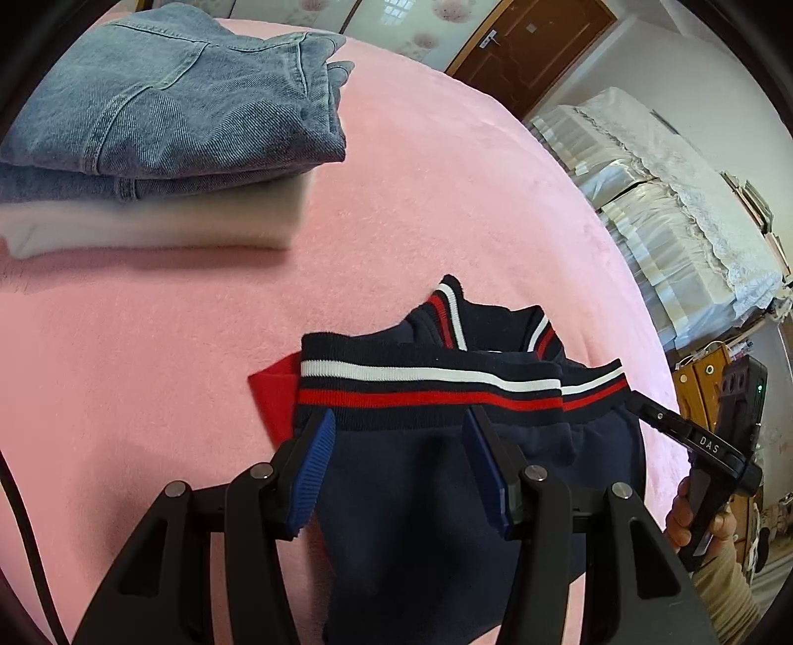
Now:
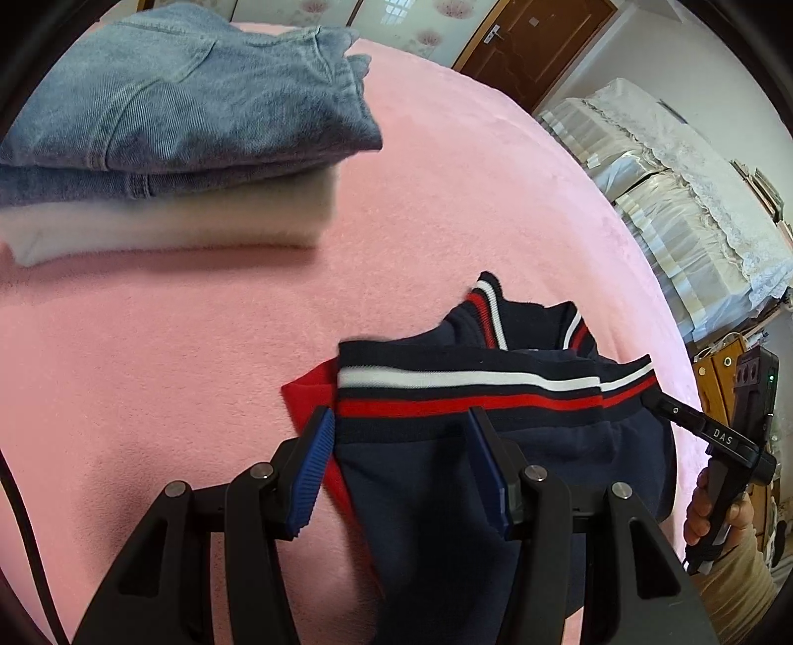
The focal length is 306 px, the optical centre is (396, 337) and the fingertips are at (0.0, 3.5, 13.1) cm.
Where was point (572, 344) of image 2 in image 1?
[537, 346]
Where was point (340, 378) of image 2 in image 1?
[303, 370]
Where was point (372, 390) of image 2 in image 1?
[332, 381]
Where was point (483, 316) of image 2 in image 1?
[442, 317]
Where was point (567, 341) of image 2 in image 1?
[533, 343]
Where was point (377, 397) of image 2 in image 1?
[336, 388]
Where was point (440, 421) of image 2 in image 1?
[396, 414]
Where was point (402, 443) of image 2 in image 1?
[356, 436]
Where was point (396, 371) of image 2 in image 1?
[357, 365]
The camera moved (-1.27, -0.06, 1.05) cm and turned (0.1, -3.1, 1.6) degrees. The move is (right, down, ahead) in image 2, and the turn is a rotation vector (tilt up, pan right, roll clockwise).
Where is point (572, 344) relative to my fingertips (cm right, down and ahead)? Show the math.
Match in image 1: (537, 346)
Lens distortion: too large to triangulate
Depth by eye ≈ 21.3 cm
Right of the camera ≈ 13.9 cm
Down from the camera ≈ 0.5 cm
From the fingertips = (right, down, depth) - fingertips = (13.9, 0.5, 21.3) - (0.0, 3.5, 13.1) = (13.9, -3.0, 8.2) cm
If I closed now, would that point be between the fingertips? no
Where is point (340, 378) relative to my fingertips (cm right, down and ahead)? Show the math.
Match in image 1: (303, 370)
Lens distortion: too large to triangulate
Depth by eye ≈ 12.6 cm
Right of the camera = (x - centre x) * depth / focal length = (340 - 396) * 12.6 / 306 = -2.3 cm
Down from the camera = (y - centre y) * depth / focal length = (378 - 337) * 12.6 / 306 = 1.7 cm
From the fingertips = (right, down, depth) - fingertips = (-2.3, 1.7, 12.6) - (0.0, 3.5, 13.1) = (-2.3, -1.8, -0.5) cm
If I closed now, would that point be between the fingertips? maybe
